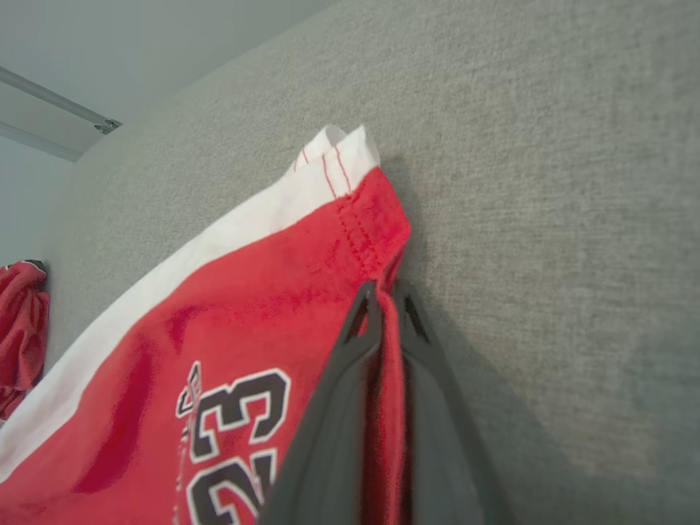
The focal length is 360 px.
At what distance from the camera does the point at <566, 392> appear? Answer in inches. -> About 2.7 inches.
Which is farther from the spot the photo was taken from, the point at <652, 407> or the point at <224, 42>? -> The point at <224, 42> lies farther out.
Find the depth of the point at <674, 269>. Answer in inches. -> Maybe 2.5 inches.
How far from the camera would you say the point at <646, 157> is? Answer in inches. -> The depth is 2.8 inches.
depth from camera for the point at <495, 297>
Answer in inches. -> It's about 3.2 inches away.
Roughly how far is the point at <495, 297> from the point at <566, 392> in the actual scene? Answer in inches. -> Looks like 0.9 inches.
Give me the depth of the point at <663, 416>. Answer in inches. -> Its depth is about 2.3 inches.
